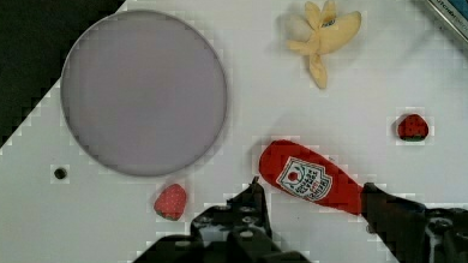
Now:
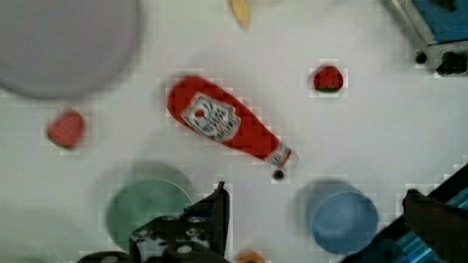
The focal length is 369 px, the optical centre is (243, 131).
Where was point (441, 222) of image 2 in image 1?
on the gripper
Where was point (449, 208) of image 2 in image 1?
on the gripper
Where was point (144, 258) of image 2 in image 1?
on the gripper
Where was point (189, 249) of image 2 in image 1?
on the gripper
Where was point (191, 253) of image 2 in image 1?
on the gripper
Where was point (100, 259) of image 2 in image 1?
on the gripper
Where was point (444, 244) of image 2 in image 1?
on the gripper
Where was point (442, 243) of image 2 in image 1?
on the gripper
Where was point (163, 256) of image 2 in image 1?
on the gripper
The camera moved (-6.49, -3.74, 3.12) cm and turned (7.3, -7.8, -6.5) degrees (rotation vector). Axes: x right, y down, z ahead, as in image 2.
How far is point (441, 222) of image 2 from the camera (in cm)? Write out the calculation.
In image 1: it moves with the camera, so can't triangulate
Depth ≈ 14.1 cm
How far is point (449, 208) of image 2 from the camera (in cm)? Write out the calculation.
In image 1: it moves with the camera, so can't triangulate
Depth ≈ 14.0 cm
